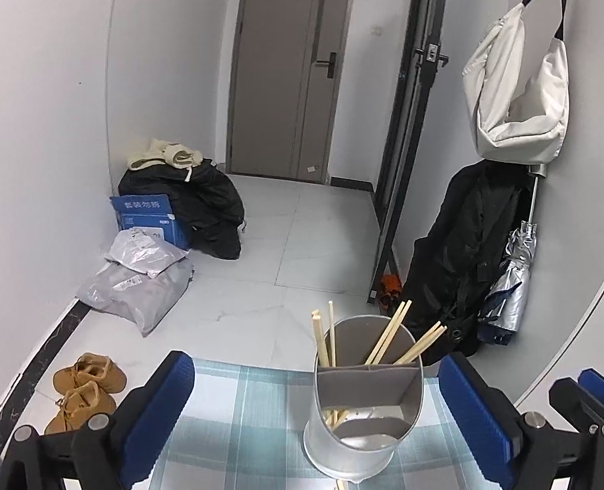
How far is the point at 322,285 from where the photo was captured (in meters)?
1.35

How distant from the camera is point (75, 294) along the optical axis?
94.3 cm

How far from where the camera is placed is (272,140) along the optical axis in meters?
2.44

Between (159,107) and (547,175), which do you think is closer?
(547,175)

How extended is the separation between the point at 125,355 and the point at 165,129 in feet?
4.01

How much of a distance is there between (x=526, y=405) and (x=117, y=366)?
3.463ft

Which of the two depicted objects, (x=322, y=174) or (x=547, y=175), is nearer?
(x=547, y=175)

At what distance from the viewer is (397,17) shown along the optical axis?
71.18 inches

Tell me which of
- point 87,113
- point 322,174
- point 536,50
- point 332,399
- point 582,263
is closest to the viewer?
point 332,399

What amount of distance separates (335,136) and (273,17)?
112.1cm

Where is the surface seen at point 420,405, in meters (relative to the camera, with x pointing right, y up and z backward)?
(0.116, -0.157, -0.260)

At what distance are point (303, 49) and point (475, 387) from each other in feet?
8.21

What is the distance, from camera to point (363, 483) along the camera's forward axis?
0.933 ft

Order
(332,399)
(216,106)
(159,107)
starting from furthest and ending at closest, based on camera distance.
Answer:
(216,106)
(159,107)
(332,399)

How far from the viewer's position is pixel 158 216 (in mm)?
1196

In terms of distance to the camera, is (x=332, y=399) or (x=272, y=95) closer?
(x=332, y=399)

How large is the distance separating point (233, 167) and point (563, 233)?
8.227 feet

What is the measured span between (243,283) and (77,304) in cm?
71.1

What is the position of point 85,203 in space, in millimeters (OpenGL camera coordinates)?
(-825, 176, -971)

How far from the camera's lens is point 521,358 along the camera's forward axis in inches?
16.96

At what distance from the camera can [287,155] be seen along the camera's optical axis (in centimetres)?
248.7

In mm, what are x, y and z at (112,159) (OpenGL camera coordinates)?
(-798, 377, -1105)

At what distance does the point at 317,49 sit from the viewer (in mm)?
2025
